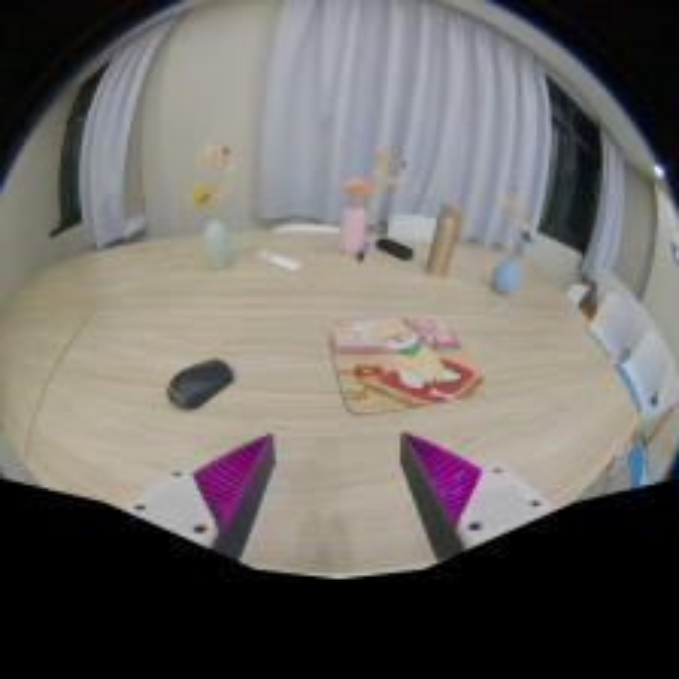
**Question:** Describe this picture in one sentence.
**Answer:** A two-jawed gripper reaches over a light wooden table holding several small items, with pale curtains hanging behind it.

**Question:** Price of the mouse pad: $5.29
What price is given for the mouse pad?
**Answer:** $5.29

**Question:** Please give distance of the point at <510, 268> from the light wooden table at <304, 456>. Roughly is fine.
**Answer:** Around 74 centimeters.

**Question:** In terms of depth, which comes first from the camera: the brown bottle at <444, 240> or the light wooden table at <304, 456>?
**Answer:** Should be the light wooden table.

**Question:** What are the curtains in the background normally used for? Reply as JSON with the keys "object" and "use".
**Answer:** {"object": "curtains", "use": "covering windows to block light and give privacy"}

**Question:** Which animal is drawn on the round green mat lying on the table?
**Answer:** The mat isn't round and green; it's roughly rectangular, with a cartoon dog-like animal in red, pink and yellow tones.

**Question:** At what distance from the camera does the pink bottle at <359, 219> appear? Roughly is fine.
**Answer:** Maybe 68 centimeters.

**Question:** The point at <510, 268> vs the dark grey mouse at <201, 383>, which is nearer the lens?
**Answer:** It looks like the dark grey mouse is nearer.

